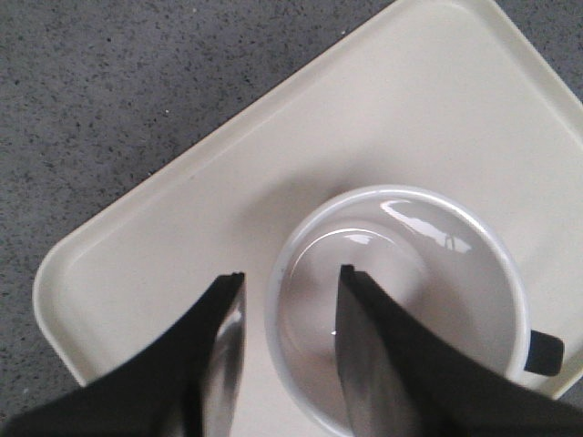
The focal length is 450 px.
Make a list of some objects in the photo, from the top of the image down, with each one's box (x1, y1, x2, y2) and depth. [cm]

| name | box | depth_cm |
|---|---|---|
| white tray | [34, 0, 583, 437] | 26.3 |
| white bowl | [266, 186, 530, 436] | 21.5 |
| black plastic part | [336, 266, 583, 437] | 6.5 |
| black plastic part | [0, 273, 244, 437] | 6.4 |

